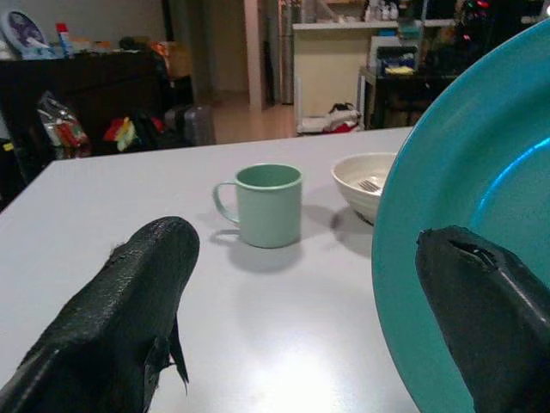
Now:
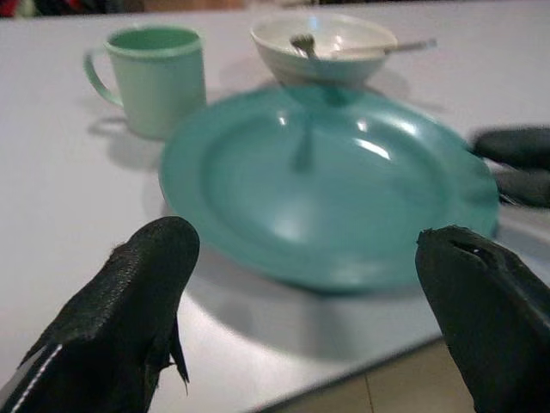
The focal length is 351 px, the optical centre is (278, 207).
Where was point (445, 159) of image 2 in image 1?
hidden
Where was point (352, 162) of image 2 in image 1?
hidden
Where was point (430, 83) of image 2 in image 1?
hidden
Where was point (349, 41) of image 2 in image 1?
hidden
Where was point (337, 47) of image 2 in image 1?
hidden
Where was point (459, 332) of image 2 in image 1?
on the gripper
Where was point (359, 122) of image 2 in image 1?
hidden
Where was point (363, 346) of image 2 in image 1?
out of view
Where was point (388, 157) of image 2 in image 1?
hidden
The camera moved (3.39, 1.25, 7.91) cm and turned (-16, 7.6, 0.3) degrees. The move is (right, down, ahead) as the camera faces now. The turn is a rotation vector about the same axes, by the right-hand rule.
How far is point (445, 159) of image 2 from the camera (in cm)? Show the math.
Match in image 1: hidden, so can't triangulate
Estimated depth ≈ 27.4 cm
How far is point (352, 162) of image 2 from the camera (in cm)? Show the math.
Match in image 1: hidden, so can't triangulate
Estimated depth ≈ 28.9 cm
